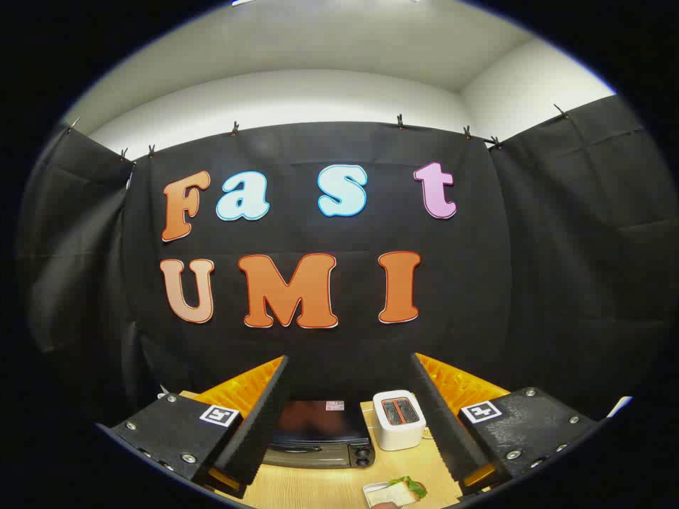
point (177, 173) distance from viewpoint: 86.5 cm
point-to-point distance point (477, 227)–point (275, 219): 85.5 cm
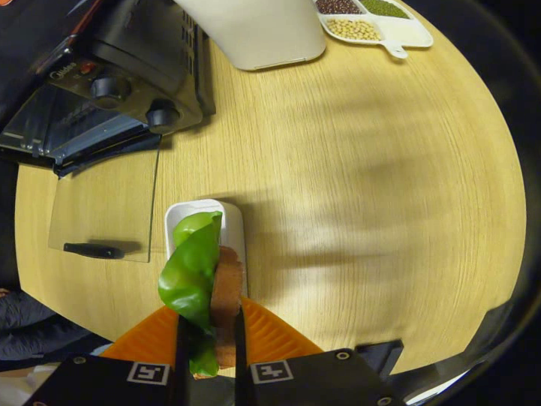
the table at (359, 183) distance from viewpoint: 24.6 cm
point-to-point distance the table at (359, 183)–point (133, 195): 29.8 cm
